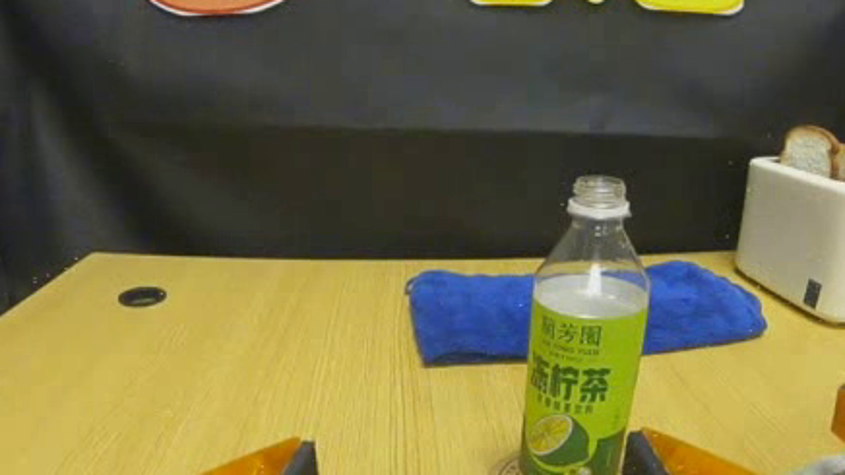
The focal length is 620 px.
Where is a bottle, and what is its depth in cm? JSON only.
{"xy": [590, 278], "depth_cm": 27.8}
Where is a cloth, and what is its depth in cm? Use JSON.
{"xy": [469, 307], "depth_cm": 55.0}
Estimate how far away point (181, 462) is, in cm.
32.1
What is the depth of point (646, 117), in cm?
68.3
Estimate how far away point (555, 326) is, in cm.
28.2
